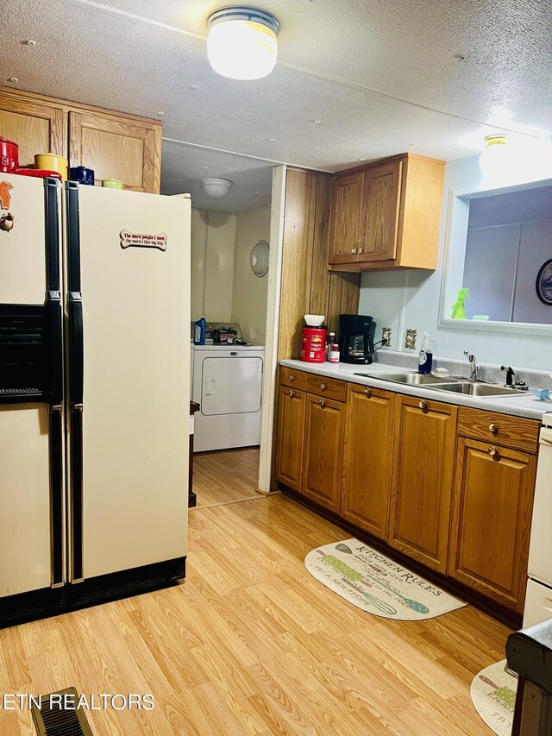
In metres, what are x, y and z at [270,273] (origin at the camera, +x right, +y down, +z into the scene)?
(-0.04, -0.65, 3.65)

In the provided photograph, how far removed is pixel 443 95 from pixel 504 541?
1.87m

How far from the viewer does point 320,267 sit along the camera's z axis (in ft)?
12.5

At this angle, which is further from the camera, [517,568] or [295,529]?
[295,529]

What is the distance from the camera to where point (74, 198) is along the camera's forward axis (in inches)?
82.0

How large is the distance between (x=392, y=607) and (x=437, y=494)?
553 millimetres

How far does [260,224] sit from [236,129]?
2379 mm

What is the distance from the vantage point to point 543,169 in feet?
9.04

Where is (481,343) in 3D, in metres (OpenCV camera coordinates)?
(1.18, -0.14, 3.08)

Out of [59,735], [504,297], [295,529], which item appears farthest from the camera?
[504,297]

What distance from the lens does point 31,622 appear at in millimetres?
2193

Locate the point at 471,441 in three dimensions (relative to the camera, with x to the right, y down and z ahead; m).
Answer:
(0.86, 0.32, 2.37)

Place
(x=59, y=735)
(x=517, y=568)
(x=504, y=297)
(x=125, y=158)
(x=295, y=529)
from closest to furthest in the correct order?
(x=59, y=735) < (x=517, y=568) < (x=125, y=158) < (x=295, y=529) < (x=504, y=297)

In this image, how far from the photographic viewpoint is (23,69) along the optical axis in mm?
2209

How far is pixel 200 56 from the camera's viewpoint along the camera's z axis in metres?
2.00

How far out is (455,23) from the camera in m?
1.67

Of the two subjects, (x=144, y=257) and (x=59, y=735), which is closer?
(x=59, y=735)

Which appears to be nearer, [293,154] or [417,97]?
[417,97]

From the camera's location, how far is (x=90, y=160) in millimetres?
2590

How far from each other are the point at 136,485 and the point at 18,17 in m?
1.80

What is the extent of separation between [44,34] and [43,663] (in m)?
2.24

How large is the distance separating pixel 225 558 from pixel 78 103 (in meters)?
2.37

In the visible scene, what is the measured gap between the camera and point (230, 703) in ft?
5.83
